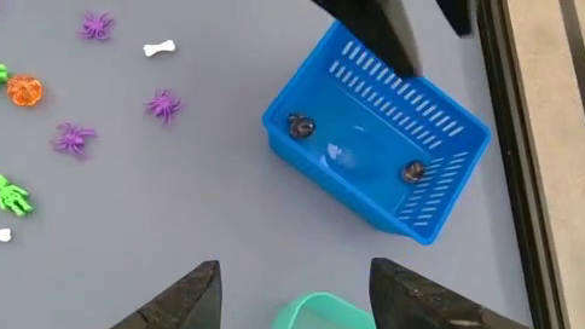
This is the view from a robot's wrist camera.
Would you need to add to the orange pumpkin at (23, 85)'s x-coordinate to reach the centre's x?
yes
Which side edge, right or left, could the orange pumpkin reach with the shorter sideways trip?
left
